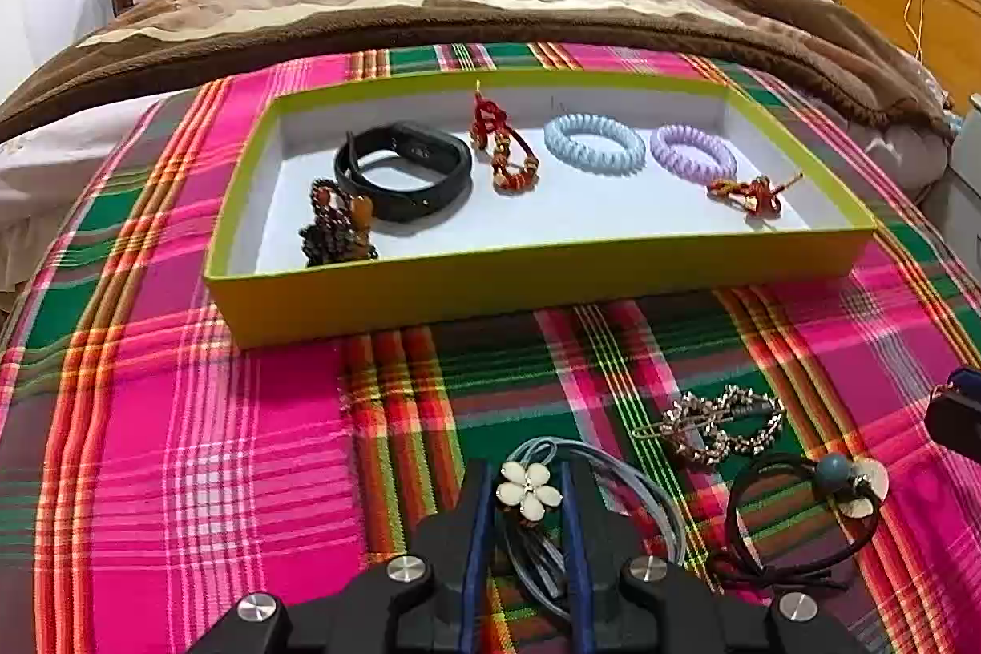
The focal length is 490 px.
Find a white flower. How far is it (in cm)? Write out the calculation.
Pixel: (529, 490)
Edge pixels: (503, 464), (546, 507)
Span in pixels = sqrt((546 - 503)^2 + (507 - 464)^2) = 61 px
True span ≈ 1.5 cm
Distance = focal length * true span / span in pixels = 490 * 1.5 / 61 = 12.0 cm
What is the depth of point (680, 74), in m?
0.35
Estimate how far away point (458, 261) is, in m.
0.14
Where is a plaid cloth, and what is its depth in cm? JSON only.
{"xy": [146, 473], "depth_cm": 11.9}
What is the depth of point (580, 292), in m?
0.17
